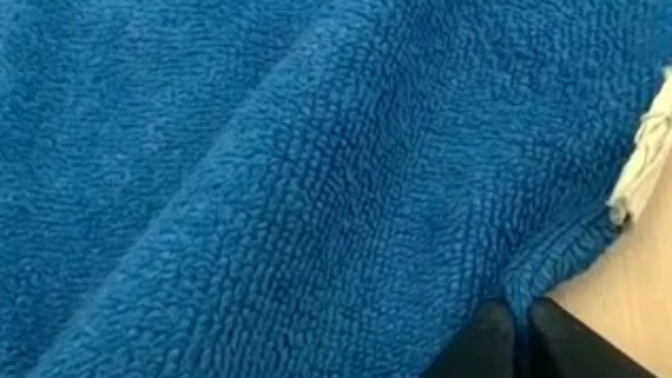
**Find the distance between the spot at <468, 290> and the camera.**
10.8 cm.

**What depth would a depth sensor at the camera report for the spot at <187, 281>?**
10.8 cm.

**If I'm looking through this camera, how far away is the spot at <318, 104>?**
11.7 cm.

**The spot at <85, 100> is how far from the camera?**
13.7 cm.

**Distance of the spot at <148, 258> from the lens?**
11.1 cm.

